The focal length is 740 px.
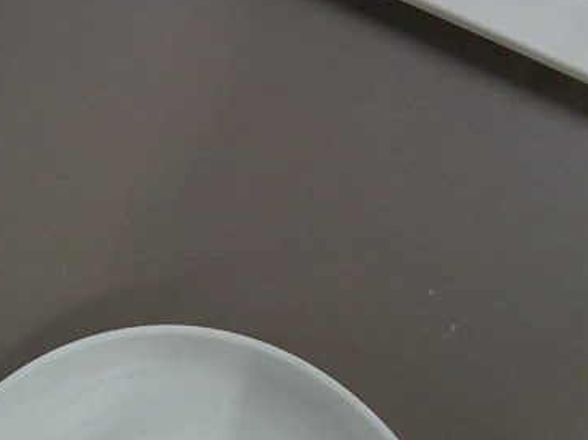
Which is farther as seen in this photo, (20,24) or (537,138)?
(20,24)

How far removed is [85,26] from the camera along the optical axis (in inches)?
12.33

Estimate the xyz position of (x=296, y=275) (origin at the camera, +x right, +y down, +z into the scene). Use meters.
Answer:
(0.001, 0.021, 0.280)

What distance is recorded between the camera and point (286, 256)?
0.926 ft

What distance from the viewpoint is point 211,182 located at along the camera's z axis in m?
0.292

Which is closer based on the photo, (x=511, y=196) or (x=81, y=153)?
(x=511, y=196)

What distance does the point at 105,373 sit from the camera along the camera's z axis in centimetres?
26.2

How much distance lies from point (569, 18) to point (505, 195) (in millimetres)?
73

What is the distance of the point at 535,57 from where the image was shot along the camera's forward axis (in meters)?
0.281

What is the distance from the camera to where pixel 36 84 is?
1.016ft

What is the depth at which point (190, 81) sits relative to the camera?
30.2 centimetres

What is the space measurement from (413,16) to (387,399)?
0.485 feet

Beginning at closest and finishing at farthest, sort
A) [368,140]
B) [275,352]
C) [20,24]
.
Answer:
[275,352] < [368,140] < [20,24]

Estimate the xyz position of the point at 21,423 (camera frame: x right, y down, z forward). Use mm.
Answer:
(-98, 73, 260)

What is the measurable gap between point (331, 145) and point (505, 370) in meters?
0.104

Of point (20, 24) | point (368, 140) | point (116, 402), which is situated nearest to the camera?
point (116, 402)

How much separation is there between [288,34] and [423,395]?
15.0cm

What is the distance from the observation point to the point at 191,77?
0.303 m

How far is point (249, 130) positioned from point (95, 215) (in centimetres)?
7.1

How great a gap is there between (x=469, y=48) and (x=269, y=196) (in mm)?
96

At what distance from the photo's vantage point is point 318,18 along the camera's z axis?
0.992 feet

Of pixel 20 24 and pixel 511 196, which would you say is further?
pixel 20 24

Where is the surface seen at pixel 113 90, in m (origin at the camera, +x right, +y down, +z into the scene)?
(-0.075, -0.054, 0.305)
